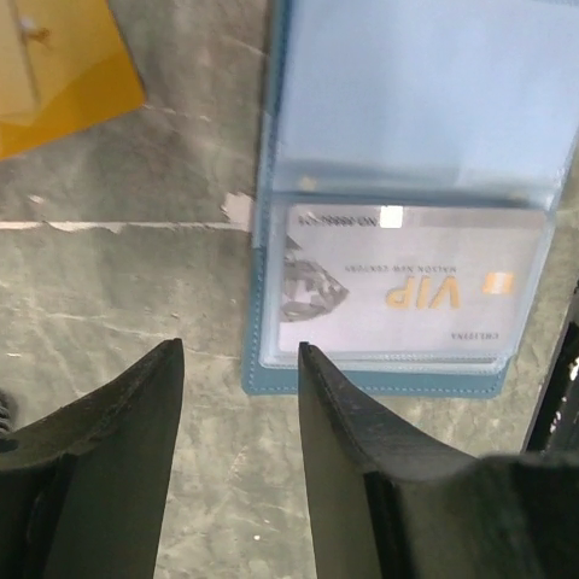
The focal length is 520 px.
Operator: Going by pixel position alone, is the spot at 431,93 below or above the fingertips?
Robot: Above
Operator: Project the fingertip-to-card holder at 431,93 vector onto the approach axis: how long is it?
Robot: Approx. 0.062m
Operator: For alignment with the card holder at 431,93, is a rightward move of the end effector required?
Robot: Yep
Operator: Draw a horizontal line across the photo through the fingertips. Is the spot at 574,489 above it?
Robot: Nope
